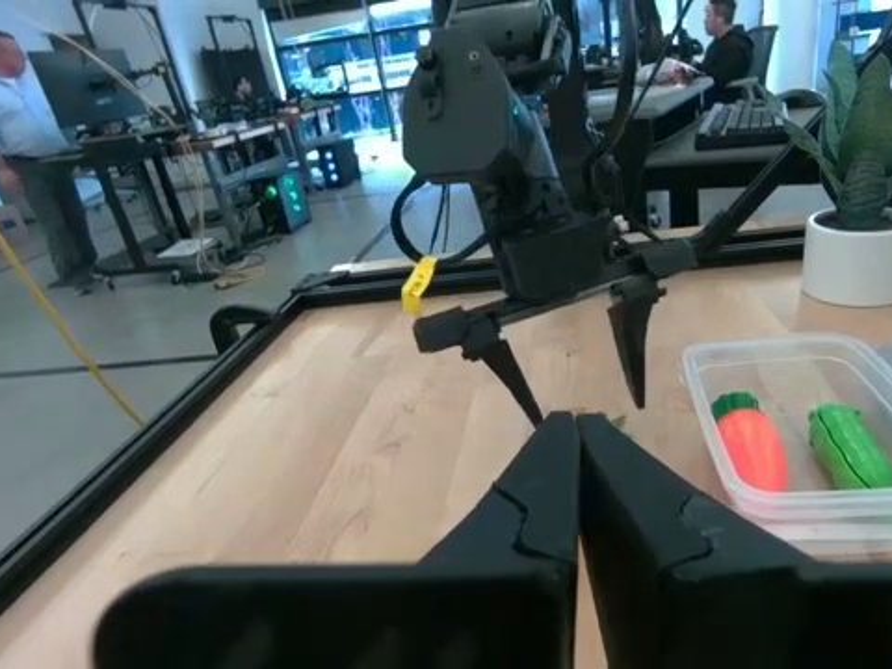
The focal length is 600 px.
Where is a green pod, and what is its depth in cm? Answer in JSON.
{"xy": [852, 458], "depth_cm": 33.3}
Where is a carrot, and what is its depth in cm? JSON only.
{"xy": [749, 433], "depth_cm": 34.8}
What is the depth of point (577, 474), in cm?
8.1
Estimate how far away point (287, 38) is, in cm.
456.8
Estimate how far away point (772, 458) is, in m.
0.336
